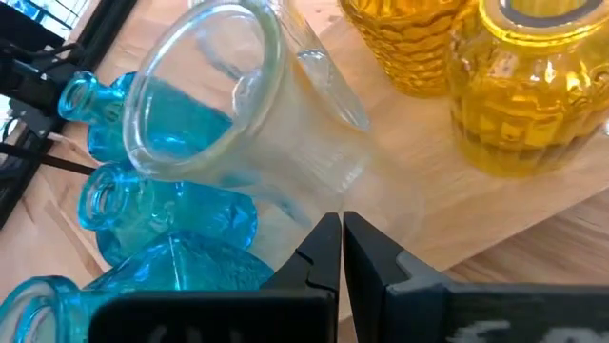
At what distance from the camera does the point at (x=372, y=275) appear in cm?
6.7
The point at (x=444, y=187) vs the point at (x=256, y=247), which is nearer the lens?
point at (x=444, y=187)
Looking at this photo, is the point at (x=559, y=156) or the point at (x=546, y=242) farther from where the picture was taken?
point at (x=546, y=242)
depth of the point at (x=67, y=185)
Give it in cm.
45.0
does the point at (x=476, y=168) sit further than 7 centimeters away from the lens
Yep
